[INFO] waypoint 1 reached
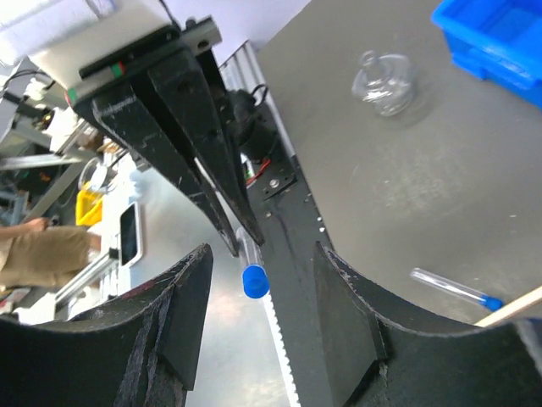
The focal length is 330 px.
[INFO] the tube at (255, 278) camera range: 168 mm
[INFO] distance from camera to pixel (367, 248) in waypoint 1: 418 mm
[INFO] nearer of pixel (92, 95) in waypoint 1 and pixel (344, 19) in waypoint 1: Pixel (92, 95) in waypoint 1
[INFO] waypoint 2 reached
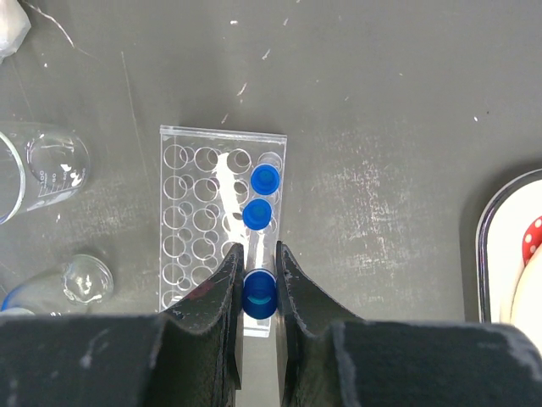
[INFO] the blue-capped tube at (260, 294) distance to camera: 118 mm
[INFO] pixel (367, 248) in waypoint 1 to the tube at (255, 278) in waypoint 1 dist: 282 mm
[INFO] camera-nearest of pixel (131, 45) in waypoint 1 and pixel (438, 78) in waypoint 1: Pixel (131, 45) in waypoint 1
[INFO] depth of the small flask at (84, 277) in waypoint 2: 250 mm
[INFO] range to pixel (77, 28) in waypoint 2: 217 mm
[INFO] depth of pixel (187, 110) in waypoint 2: 226 mm
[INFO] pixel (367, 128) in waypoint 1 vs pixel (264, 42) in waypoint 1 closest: Pixel (367, 128) in waypoint 1
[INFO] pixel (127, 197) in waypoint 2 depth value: 240 mm
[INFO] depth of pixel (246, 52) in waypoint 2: 217 mm
